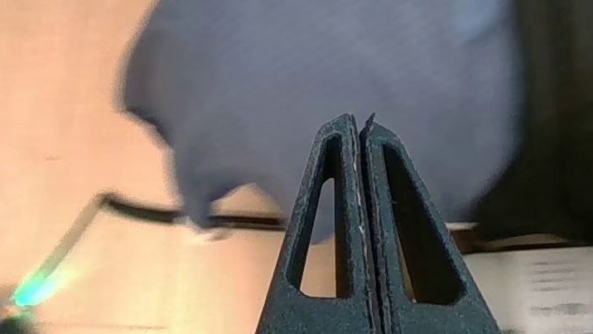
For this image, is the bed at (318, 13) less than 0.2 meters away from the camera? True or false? False.
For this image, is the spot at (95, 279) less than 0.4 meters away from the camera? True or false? False.
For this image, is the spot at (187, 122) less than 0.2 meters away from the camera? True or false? False.
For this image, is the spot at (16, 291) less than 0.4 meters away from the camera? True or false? False.
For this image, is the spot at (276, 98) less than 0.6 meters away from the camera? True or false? True.
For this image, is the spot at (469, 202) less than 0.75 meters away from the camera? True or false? True.
